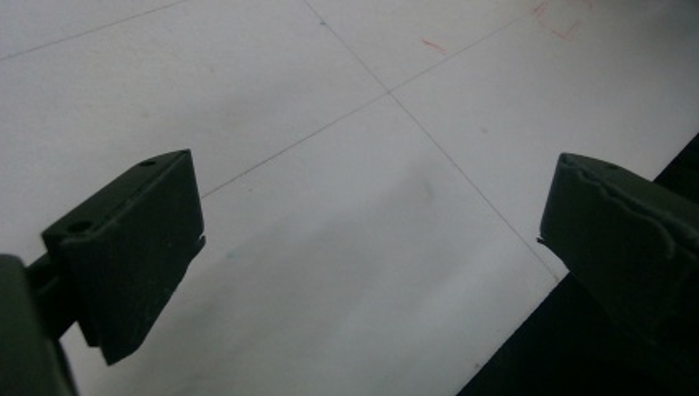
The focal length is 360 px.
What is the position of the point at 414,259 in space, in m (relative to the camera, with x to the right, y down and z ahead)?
(0.025, 0.023, 0.133)

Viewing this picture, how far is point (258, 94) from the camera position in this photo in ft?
0.496

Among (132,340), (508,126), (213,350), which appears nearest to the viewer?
(132,340)

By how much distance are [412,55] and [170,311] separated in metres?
0.152

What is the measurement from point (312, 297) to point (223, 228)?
0.129ft

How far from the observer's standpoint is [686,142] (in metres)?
0.187

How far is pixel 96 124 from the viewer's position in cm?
13.3

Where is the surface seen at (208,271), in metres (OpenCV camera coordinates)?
(-0.046, 0.025, 0.118)

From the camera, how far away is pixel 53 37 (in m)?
0.145

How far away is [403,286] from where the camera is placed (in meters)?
0.128

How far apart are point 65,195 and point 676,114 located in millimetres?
290

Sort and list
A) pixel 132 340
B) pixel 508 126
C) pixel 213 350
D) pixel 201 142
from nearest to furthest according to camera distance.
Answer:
pixel 132 340 → pixel 213 350 → pixel 201 142 → pixel 508 126

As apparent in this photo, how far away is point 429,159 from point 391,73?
47mm

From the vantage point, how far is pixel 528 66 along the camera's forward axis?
7.43 inches

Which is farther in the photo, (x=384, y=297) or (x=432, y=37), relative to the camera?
(x=432, y=37)

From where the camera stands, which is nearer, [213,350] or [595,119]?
[213,350]

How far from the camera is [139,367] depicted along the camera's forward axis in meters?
0.103

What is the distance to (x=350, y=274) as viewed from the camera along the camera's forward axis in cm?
12.7

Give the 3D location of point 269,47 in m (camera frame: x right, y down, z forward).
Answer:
(-0.036, -0.069, 0.163)

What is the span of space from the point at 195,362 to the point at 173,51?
125 millimetres

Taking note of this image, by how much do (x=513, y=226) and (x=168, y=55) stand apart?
162 mm

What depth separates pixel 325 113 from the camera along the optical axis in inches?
6.05
